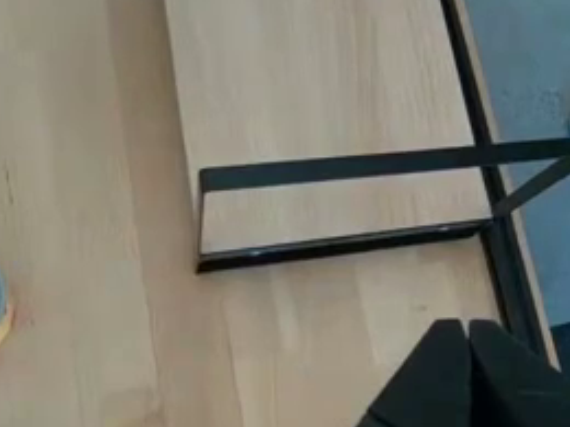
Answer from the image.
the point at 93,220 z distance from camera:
0.484 metres
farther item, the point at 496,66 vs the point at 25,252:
the point at 496,66
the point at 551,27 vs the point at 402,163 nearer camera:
the point at 402,163
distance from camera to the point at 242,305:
0.480 metres
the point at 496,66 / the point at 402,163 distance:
1.375 metres
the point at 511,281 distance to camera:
0.496 metres
